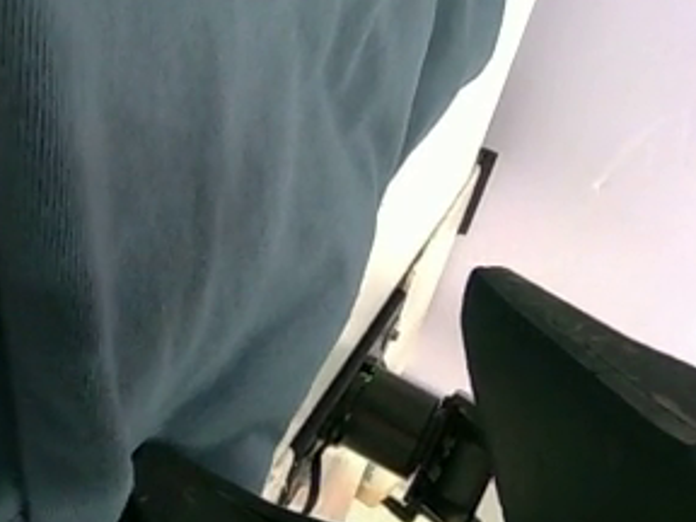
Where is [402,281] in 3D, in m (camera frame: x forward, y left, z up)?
(0.727, -0.039, -0.014)

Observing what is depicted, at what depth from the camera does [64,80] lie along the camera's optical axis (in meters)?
0.101

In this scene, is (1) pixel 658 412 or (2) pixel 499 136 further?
(2) pixel 499 136

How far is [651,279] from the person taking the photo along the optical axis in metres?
0.901

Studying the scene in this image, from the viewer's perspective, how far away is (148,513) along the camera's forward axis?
0.165 meters

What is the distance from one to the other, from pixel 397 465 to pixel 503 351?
1.773ft

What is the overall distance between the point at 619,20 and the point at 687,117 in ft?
0.323

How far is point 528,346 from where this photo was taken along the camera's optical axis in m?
0.123

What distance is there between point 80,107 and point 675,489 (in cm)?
7.4

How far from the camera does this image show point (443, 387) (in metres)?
1.039

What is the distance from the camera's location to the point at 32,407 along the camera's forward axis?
0.407 feet

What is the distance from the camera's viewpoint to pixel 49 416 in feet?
0.412

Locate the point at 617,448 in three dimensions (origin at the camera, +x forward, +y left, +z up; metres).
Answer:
(0.098, -0.026, -0.018)

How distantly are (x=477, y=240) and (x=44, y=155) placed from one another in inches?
34.04

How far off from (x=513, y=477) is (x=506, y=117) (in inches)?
29.91

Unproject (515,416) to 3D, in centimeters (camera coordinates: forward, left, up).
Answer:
(12.9, -2.1, -2.0)

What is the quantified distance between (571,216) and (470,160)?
15.3 centimetres

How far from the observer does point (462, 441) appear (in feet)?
2.120

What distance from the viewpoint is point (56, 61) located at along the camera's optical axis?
0.099 m
